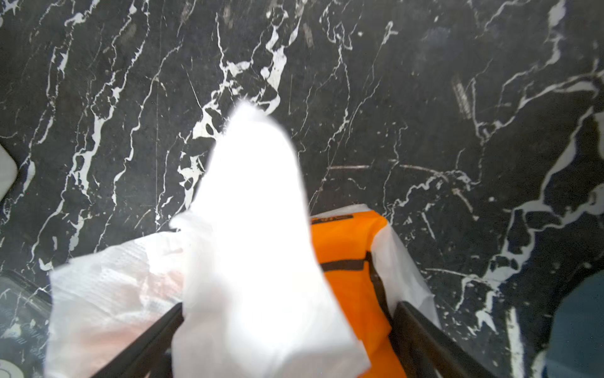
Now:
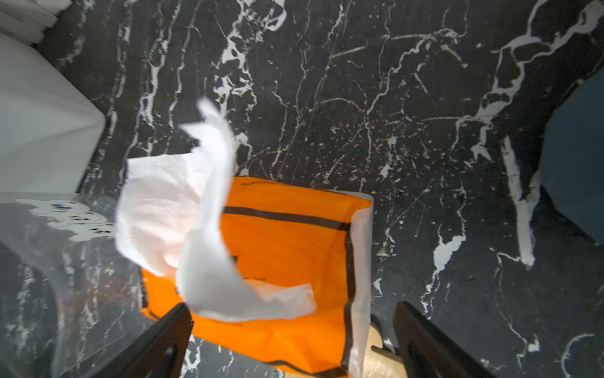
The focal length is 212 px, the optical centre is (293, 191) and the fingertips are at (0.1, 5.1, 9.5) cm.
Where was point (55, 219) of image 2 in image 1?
out of view
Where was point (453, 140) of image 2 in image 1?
[458, 300]
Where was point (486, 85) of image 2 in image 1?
[495, 246]
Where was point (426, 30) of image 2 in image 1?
[438, 166]
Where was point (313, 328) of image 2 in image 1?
out of view
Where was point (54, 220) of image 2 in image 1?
out of view
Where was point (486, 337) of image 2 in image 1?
out of view
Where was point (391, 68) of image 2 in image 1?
[397, 200]
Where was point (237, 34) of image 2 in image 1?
[216, 107]
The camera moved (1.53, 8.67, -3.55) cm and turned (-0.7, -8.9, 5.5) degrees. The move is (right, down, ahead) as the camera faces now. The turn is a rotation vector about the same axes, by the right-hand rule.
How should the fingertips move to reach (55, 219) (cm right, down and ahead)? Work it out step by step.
Match in image 1: out of view, so can't triangulate
Depth by eye: about 17.6 cm
Right of the camera = (x - centre x) * depth / focal length = (55 - 293) * 17.6 / 212 = -19.8 cm
Down from the camera = (y - centre y) * depth / focal length = (219 - 191) * 17.6 / 212 = 2.3 cm
Offset = (right, down, depth) - fingertips = (-19.8, 2.3, 17.6) - (0.1, 5.1, 9.5) = (-19.9, -2.8, 8.1) cm
Between the fingers? no
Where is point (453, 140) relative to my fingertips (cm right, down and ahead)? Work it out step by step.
Match in image 1: (458, 300)
Lens distortion: small
Corrected for the turn = (458, 300) rotated by (0.7, 8.9, -5.5) degrees = (529, 293)
Disparity in y = 293 - 140 = 153 px
Pixels from centre = 293 - 191 = 102 px
Depth = (focal length * move down - pixels from centre * move ahead) / disparity = (212 * 8.67 - 102 * (-3.55)) / 153 = (1838.04 - (-362.1)) / 153 = 2200.14 / 153 = 14.4 cm
Right of the camera: about 11.0 cm
Down from the camera: about -3.2 cm
Offset = (right, down, depth) - fingertips = (11.0, -3.2, 14.4) - (0.1, 5.1, 9.5) = (10.9, -8.3, 4.9) cm
Between the fingers? no
